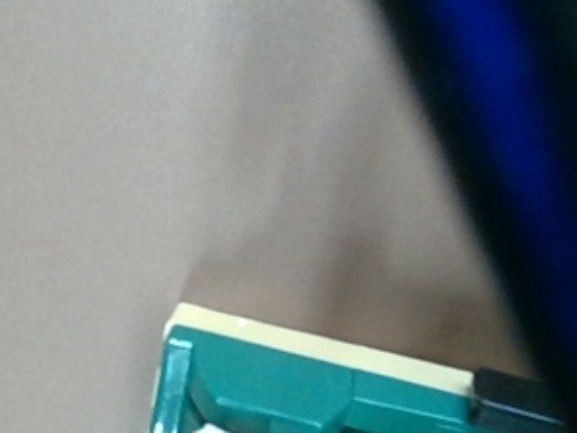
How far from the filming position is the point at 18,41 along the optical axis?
0.675 feet

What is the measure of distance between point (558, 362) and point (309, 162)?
87 mm

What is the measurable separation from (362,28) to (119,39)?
65 millimetres

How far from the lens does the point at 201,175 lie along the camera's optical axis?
21.1cm

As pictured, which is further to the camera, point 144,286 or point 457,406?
point 144,286

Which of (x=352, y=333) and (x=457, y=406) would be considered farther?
(x=352, y=333)

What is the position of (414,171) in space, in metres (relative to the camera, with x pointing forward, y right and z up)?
(0.208, 0.033, 0.012)

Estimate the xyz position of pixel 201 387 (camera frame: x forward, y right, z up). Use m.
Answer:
(0.182, -0.022, -0.042)

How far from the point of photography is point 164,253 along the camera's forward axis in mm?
218

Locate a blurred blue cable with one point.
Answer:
(535,164)

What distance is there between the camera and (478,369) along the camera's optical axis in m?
0.204

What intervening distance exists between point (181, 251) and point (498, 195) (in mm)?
88

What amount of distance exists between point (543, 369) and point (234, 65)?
4.71 inches

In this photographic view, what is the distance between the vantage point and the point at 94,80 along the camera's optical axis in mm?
207

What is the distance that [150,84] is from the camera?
206 mm

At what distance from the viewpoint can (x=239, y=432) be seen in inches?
6.97

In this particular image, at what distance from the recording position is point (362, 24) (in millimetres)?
199
